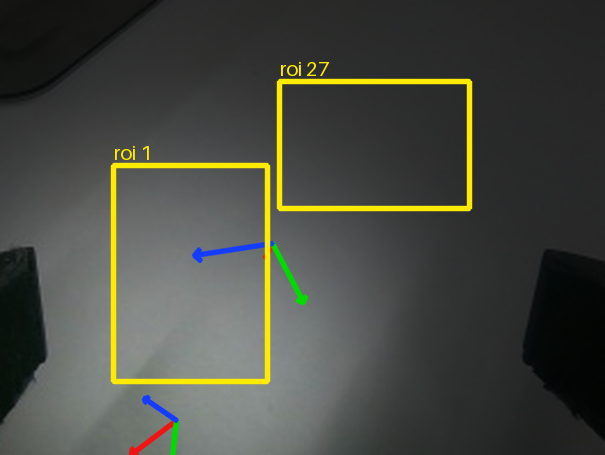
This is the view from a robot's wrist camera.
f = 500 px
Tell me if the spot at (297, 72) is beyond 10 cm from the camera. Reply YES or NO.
YES

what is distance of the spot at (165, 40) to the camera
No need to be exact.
around 18 cm

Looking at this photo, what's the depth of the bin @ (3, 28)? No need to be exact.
around 17 cm

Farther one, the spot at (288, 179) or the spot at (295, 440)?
the spot at (288, 179)

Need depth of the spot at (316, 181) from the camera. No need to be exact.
around 16 cm

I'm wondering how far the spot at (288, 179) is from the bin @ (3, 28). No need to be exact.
around 12 cm

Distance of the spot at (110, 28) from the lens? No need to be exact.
around 18 cm

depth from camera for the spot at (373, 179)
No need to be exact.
around 16 cm

